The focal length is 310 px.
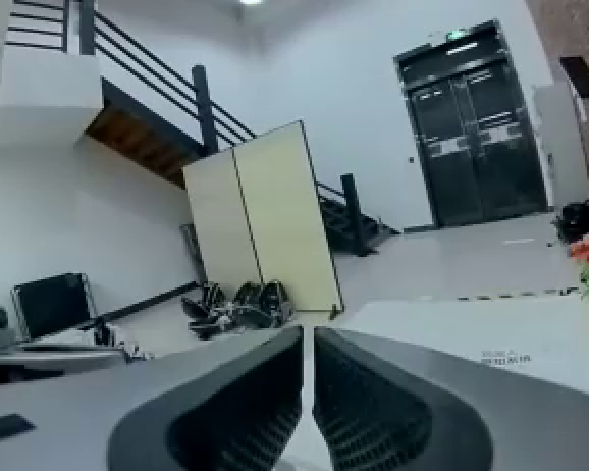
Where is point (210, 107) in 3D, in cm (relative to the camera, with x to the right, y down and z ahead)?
(-119.1, -176.4, 396.0)

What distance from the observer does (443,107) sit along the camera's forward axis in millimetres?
4634

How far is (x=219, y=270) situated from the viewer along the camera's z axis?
3.595 meters

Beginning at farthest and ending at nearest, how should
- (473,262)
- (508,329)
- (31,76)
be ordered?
(473,262)
(31,76)
(508,329)

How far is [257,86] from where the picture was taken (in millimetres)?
6119

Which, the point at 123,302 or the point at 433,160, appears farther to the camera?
the point at 433,160

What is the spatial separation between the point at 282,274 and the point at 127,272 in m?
2.481

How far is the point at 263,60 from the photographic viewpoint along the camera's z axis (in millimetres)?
6266

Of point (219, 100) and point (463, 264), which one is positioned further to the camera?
point (219, 100)

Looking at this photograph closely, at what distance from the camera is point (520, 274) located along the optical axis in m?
2.497

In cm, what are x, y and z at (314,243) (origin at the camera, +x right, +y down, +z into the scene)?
(18.5, 7.7, 280.5)

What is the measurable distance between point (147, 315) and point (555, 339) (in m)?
4.272

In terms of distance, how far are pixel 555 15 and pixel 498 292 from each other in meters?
3.163

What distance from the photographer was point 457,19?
12.949ft

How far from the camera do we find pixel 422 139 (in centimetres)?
499.0

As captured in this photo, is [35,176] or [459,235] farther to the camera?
[459,235]

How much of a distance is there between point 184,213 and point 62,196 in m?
1.888

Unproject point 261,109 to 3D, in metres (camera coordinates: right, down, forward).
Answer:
(-0.721, -2.678, 6.144)

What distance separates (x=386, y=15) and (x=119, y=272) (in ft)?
20.309

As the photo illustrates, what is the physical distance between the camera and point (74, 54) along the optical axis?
2490 millimetres

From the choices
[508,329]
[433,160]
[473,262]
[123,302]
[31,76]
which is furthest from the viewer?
[433,160]

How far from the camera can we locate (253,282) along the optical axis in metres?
3.328

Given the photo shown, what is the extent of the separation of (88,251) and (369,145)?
4931 millimetres
